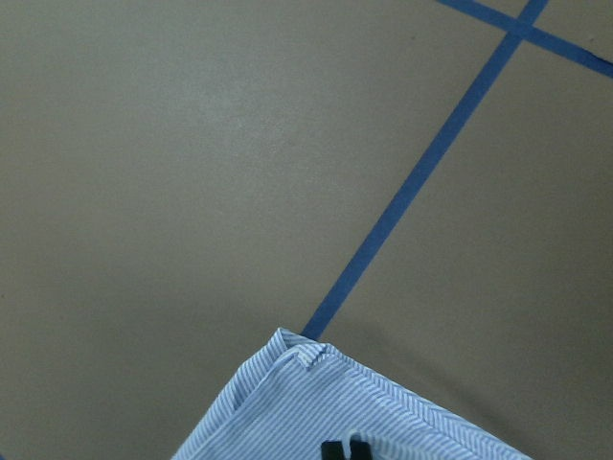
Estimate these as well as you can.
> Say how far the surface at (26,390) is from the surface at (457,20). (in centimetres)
35.1 centimetres
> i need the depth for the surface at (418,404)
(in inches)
8.6 inches
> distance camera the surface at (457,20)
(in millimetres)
274 millimetres
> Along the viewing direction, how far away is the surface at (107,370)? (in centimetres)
26.3 centimetres
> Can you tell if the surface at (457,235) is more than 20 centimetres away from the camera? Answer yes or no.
Yes
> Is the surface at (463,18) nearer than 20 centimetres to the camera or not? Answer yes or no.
No
